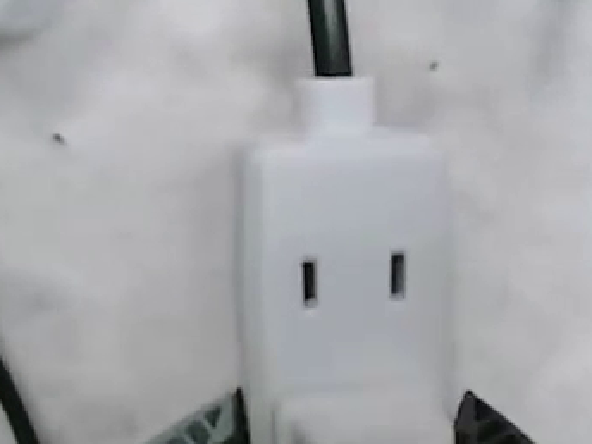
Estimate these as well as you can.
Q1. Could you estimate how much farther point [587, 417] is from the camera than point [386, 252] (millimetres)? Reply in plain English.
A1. Looks like 20 millimetres.

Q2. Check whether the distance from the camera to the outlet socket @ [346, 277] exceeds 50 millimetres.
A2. Yes

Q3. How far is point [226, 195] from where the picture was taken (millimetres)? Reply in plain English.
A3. 120 millimetres from the camera.

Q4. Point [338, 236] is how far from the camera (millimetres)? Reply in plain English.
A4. Roughly 111 millimetres.

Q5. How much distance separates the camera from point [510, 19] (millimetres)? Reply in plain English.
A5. About 113 millimetres.

